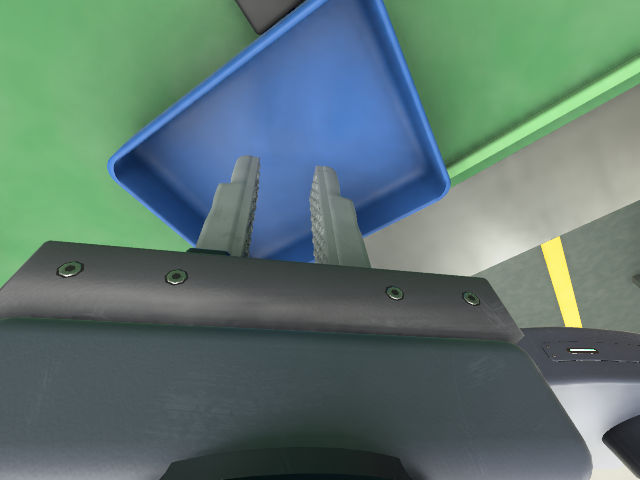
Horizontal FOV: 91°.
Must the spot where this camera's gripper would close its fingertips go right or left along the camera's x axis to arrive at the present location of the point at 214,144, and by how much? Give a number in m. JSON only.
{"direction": "left", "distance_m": 0.040}

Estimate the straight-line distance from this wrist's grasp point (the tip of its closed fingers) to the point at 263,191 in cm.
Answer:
3.5

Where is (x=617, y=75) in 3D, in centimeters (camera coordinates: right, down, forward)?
(15.1, -8.3, 15.9)

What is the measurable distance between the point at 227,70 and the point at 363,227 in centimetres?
10.7

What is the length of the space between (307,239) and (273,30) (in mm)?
121

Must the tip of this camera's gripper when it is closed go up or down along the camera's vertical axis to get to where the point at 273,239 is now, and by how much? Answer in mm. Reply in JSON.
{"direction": "down", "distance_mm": 31}

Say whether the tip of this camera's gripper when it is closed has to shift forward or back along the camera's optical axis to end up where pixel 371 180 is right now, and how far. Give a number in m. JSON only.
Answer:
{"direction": "forward", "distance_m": 0.031}

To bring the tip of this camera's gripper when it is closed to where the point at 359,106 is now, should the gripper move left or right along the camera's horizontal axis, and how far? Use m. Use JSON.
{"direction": "right", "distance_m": 0.038}

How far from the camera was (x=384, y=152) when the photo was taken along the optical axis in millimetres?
180

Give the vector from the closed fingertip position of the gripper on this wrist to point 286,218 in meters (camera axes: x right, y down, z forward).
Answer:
(-0.004, 0.017, 0.044)

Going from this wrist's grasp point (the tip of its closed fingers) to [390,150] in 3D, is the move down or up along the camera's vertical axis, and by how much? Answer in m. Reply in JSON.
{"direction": "up", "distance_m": 0.020}

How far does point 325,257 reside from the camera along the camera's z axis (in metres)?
0.105

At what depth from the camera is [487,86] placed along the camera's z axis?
0.540 feet

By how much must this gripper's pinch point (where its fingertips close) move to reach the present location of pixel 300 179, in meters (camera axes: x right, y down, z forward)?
(0.006, -0.005, 0.027)

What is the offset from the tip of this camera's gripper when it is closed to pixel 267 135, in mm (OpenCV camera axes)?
(-11, -25, 9)

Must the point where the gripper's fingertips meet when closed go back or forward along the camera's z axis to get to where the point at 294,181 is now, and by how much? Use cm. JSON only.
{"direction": "forward", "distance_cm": 2.8}

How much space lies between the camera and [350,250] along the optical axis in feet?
0.350

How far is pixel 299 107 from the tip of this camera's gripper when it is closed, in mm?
37

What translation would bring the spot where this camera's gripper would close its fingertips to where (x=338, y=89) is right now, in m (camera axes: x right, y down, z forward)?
(0.026, -0.044, -0.003)

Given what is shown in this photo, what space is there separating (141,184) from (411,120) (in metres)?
0.144
